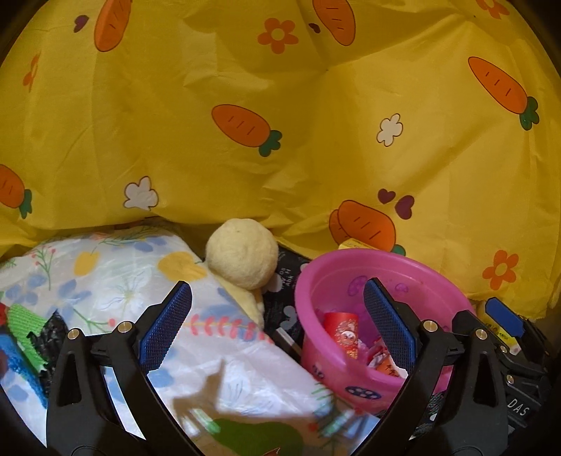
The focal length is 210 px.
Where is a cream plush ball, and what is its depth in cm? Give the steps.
Pixel: (242, 250)
Edges: (213, 233), (274, 270)
Size in the image = √((274 - 213)² + (270 - 233)²) = 71 px
True size ≈ 13.4 cm
Depth = focal length × true size / size in the image = 210 × 13.4 / 71 = 39.6 cm
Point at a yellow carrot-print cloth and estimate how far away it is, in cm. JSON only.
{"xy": [402, 127], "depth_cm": 31.7}
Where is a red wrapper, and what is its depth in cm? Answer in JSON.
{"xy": [342, 325], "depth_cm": 26.7}
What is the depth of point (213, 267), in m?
0.38
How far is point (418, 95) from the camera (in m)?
0.28
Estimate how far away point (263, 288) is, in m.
0.48
